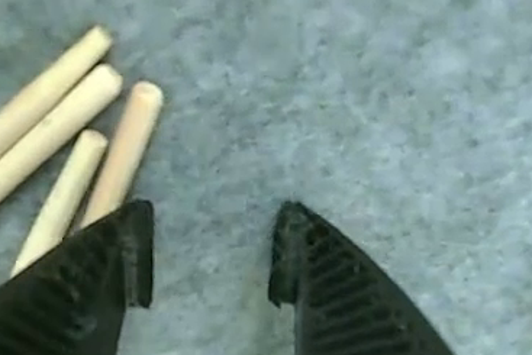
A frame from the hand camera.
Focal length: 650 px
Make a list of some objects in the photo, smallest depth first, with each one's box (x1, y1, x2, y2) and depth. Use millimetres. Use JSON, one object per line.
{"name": "wooden stick", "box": [81, 81, 164, 227], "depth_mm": 108}
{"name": "wooden stick", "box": [12, 130, 107, 277], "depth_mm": 116}

